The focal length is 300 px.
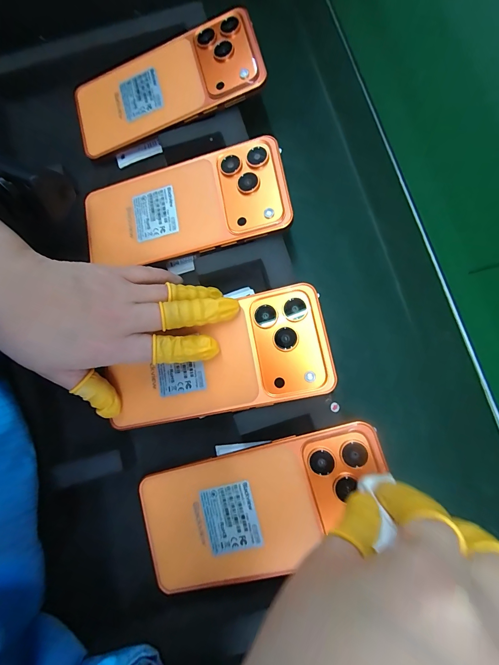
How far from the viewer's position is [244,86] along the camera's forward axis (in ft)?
0.780

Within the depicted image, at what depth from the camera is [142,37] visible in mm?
261

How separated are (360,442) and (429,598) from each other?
102 millimetres

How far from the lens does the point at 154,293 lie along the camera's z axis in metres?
0.202

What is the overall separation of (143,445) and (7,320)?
12.0cm

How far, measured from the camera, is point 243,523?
194mm

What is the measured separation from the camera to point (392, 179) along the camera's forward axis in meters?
0.268

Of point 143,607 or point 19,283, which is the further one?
point 143,607

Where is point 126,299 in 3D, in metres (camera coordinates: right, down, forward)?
(-0.078, -0.021, 0.192)

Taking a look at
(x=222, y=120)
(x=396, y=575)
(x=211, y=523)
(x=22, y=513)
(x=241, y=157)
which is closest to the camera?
(x=396, y=575)

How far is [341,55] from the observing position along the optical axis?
0.289 meters

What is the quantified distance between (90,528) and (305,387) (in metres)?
0.178

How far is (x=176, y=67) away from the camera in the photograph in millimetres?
262

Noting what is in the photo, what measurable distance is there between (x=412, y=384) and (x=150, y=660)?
0.241 meters

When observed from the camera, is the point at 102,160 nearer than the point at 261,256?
No

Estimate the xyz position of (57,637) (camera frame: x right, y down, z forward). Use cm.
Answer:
(-10.9, 17.3, 17.2)

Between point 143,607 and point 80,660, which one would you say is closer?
point 80,660

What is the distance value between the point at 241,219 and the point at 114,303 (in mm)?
107

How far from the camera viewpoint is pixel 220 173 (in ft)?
0.757

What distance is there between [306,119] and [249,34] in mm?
78

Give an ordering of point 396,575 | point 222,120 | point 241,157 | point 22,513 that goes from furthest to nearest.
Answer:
point 222,120 → point 241,157 → point 22,513 → point 396,575

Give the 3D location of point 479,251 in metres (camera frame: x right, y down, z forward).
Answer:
(0.550, -0.194, 0.724)

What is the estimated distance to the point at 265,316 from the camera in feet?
0.682
